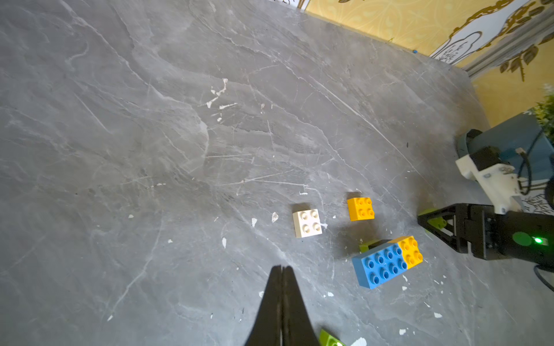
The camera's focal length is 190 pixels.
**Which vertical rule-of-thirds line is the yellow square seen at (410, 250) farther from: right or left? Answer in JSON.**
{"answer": "left"}

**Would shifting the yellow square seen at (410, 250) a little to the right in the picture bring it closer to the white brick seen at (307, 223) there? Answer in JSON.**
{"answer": "no"}

